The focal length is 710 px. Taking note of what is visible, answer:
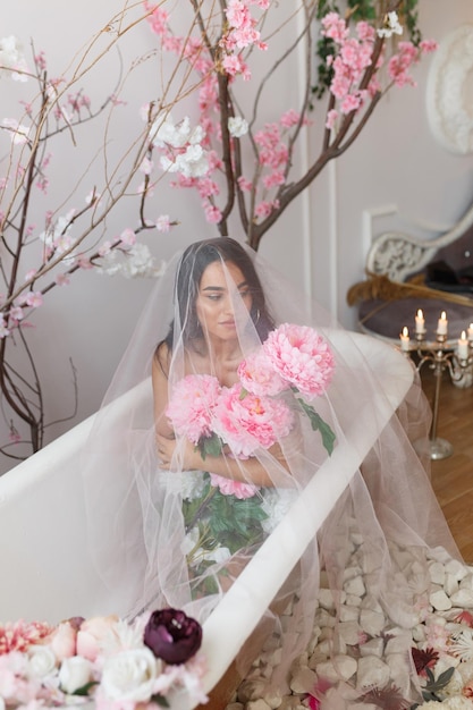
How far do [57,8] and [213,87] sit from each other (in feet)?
1.91

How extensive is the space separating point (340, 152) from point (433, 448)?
1179 mm

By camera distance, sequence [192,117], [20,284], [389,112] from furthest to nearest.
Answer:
[389,112] > [192,117] > [20,284]

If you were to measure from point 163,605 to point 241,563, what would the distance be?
7.9 inches

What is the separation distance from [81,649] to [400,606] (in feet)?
3.06

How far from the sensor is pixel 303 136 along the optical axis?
118 inches

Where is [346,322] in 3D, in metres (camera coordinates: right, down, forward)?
(0.56, -0.16, 3.60)

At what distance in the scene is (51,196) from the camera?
221cm

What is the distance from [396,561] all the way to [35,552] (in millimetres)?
866

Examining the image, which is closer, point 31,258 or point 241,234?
point 31,258

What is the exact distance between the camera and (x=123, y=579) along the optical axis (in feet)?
5.70

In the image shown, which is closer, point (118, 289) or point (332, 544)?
point (332, 544)

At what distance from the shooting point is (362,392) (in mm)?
1771

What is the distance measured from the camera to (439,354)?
2.57 m

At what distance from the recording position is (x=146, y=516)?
164 cm

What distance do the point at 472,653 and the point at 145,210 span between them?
67.7 inches

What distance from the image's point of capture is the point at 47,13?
207 cm

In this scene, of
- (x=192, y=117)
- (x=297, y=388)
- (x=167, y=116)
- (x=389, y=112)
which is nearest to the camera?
(x=297, y=388)

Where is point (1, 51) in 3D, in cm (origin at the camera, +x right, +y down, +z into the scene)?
(-50, -65, 151)

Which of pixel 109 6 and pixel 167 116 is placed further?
pixel 109 6

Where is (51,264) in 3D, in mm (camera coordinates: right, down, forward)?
(-418, -204, 1598)

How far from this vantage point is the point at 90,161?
2.28m

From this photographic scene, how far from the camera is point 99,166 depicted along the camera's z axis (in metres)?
2.30
